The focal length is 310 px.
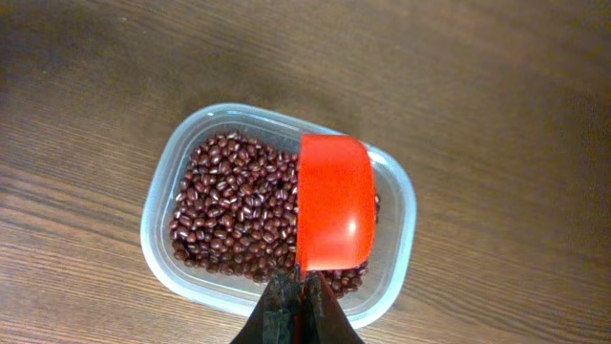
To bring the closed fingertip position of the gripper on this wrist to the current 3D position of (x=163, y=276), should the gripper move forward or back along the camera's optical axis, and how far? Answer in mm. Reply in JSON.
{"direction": "forward", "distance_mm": 72}

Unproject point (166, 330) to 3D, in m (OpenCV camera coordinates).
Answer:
(-0.101, 0.117, 0.228)

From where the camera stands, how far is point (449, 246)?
292 mm

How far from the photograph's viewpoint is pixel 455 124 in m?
0.31

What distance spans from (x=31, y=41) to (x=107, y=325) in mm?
219

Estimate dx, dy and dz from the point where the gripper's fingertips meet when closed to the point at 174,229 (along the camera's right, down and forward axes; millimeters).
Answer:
(-77, 0, 90)

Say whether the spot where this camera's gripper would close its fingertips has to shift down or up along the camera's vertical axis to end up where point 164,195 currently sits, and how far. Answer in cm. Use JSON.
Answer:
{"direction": "up", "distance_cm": 2.2}

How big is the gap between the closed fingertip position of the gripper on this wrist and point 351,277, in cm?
13.5

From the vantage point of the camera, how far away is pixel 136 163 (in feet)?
0.78

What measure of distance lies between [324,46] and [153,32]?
0.488ft

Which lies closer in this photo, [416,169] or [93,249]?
[93,249]

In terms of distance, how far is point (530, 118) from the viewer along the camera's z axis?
338mm

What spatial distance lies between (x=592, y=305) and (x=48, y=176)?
515 mm

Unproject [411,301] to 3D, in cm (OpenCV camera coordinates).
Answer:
(9.7, 11.6, 27.5)

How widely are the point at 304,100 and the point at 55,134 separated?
19.5 centimetres

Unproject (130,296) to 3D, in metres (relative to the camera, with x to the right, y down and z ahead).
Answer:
(-0.127, 0.092, 0.226)

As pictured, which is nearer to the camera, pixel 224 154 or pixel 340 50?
pixel 224 154

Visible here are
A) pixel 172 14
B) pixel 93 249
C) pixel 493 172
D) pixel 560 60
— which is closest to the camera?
pixel 93 249

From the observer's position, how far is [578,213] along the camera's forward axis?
0.33 m

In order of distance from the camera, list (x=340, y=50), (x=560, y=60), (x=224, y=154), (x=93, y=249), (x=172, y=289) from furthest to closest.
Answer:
1. (x=560, y=60)
2. (x=340, y=50)
3. (x=93, y=249)
4. (x=224, y=154)
5. (x=172, y=289)

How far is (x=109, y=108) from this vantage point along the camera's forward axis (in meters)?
0.24

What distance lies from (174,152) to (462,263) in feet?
0.89

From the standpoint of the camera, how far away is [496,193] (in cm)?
31.4

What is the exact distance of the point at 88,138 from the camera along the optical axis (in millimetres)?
233

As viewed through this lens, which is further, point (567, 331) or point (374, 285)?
point (567, 331)

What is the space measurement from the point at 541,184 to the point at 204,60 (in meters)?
0.36

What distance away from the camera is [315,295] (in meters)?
0.07
